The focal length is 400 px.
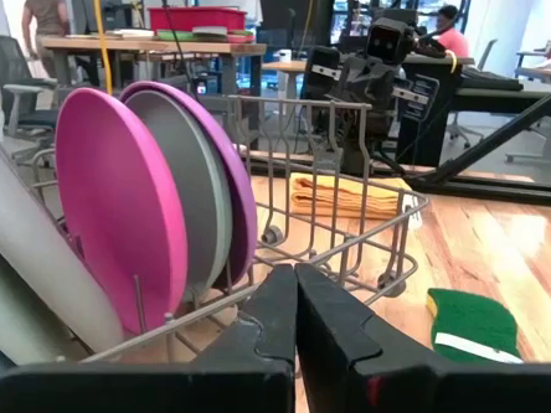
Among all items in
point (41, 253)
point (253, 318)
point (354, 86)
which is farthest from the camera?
point (354, 86)

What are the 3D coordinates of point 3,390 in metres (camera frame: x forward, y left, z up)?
(0.034, 0.024, -0.016)

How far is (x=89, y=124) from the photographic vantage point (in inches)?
11.90

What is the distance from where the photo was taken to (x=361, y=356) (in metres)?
0.06

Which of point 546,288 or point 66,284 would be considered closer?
point 66,284

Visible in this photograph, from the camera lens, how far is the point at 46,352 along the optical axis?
0.17 m

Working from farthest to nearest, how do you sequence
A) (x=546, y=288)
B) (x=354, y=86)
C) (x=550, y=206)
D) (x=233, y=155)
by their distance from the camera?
(x=550, y=206) > (x=354, y=86) > (x=546, y=288) > (x=233, y=155)

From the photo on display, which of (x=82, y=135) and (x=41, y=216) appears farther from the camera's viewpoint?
(x=82, y=135)

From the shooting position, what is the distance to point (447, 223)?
61.5cm

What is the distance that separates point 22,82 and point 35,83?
0.10m

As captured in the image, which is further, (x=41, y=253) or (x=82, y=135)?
(x=82, y=135)

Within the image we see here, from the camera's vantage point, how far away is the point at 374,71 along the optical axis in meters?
0.56

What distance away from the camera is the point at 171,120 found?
307mm

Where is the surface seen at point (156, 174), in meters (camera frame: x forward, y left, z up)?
(0.246, 0.073, 0.020)

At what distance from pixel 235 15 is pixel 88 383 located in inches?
110.70

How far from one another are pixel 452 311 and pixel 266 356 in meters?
0.37

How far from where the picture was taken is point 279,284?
3.58 inches

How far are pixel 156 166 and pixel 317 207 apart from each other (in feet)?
1.30

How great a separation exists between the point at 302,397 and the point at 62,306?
19.5 centimetres

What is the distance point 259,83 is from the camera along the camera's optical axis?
9.704 feet

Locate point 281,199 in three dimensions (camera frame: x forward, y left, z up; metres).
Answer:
(0.665, -0.008, 0.012)

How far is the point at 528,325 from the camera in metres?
0.39

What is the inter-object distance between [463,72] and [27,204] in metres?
1.30
